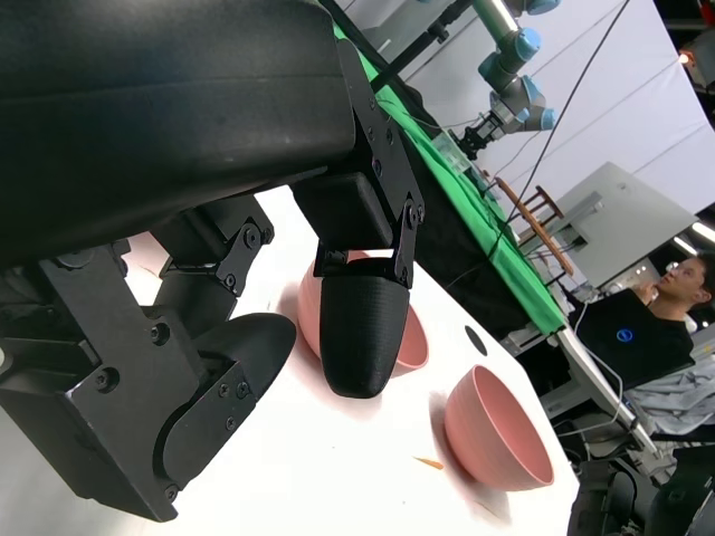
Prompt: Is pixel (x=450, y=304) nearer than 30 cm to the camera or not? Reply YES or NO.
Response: NO

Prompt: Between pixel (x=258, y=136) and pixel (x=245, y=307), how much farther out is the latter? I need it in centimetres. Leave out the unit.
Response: 22.9

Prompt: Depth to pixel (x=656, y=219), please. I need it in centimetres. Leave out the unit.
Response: 156.2

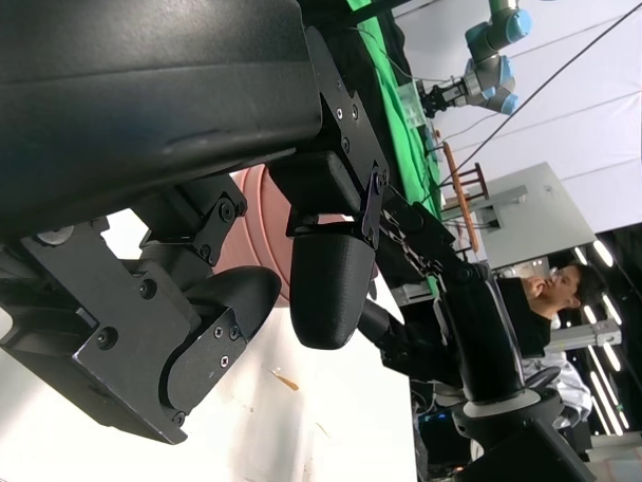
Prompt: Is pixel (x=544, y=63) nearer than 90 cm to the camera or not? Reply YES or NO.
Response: NO

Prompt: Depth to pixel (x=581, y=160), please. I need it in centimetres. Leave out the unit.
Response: 239.5

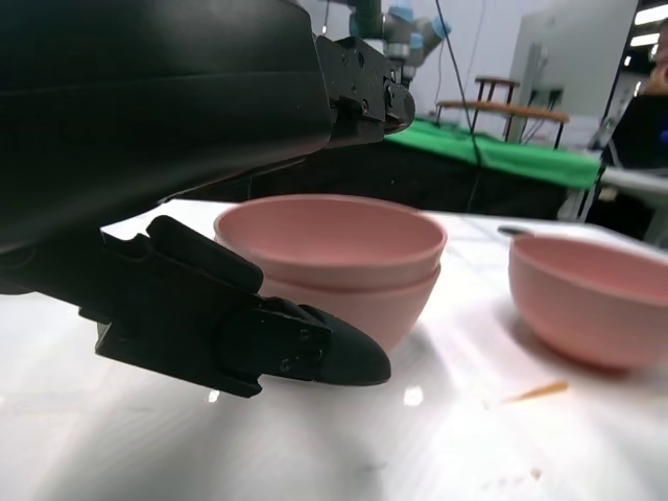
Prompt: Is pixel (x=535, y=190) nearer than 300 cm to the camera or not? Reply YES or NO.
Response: YES

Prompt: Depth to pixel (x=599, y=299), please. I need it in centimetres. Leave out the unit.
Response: 21.6

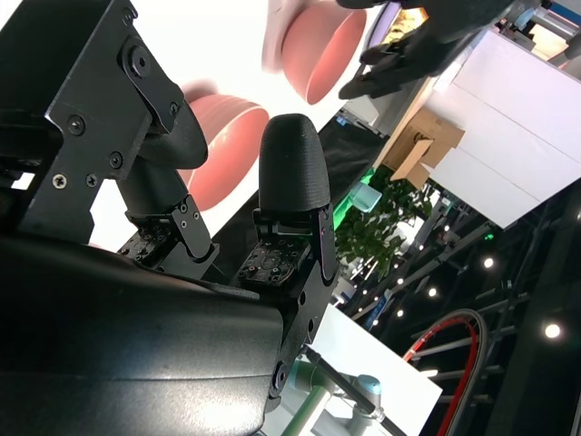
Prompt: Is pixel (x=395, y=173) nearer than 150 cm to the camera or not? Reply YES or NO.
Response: NO

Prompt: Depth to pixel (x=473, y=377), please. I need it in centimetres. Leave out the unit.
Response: 321.2

